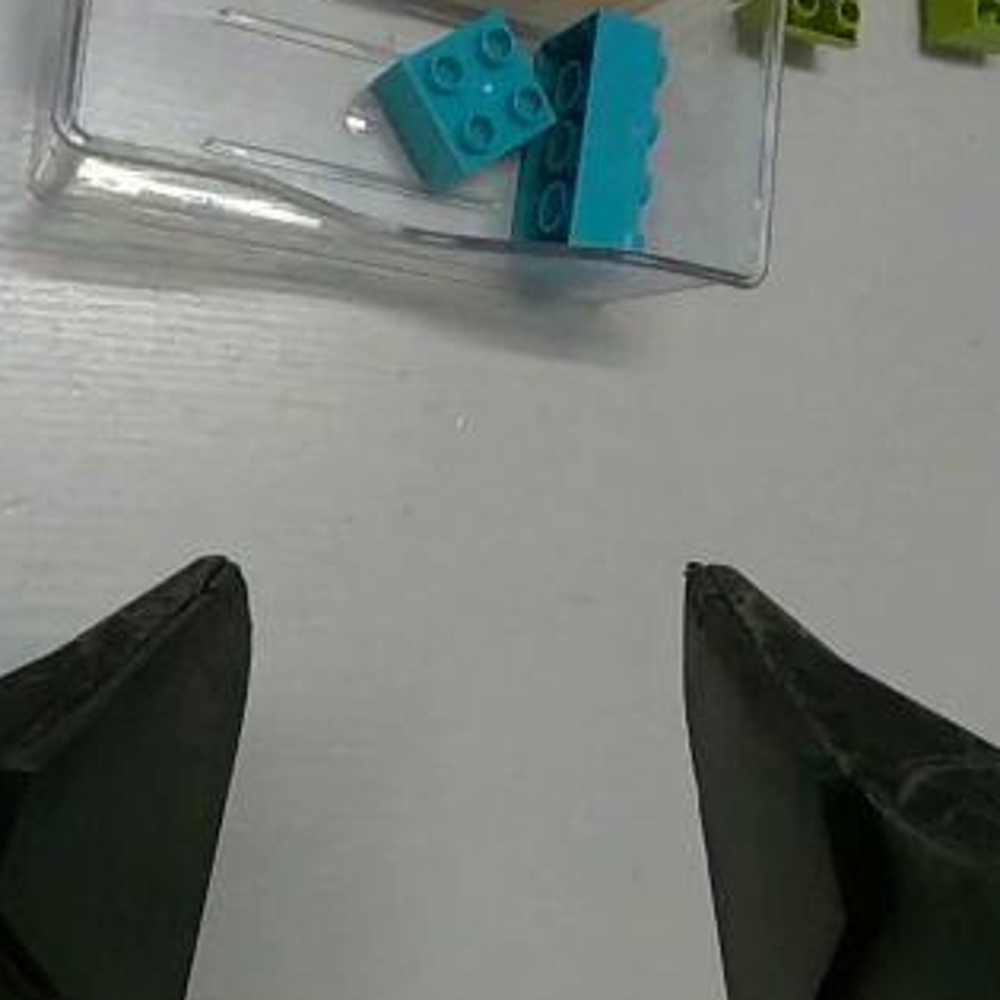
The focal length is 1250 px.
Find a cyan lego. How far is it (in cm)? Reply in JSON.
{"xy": [461, 103], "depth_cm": 30.3}
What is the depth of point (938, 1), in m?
0.397
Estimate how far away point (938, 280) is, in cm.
40.6
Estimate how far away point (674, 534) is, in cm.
35.6
